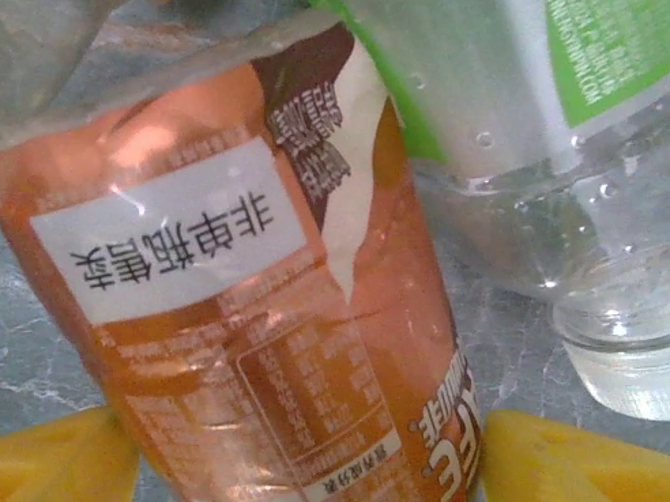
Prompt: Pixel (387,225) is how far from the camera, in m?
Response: 0.073

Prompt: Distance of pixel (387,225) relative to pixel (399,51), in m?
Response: 0.025

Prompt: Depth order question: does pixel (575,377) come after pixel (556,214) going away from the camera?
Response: Yes

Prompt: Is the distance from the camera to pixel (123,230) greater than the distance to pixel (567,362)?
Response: No

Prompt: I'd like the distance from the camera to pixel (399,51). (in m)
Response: 0.074

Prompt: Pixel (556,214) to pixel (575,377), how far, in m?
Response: 0.078

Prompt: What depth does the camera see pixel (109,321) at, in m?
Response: 0.063

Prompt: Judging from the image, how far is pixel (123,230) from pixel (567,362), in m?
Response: 0.123

